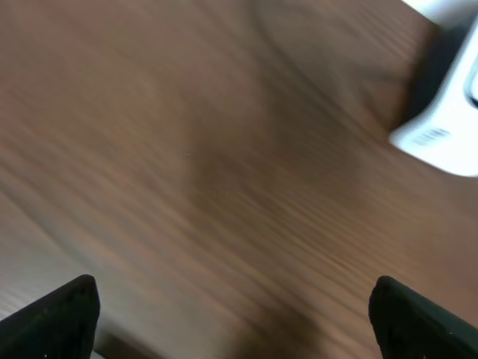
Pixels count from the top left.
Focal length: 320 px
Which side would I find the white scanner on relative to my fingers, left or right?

right

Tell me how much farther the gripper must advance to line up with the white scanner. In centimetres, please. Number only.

14.5

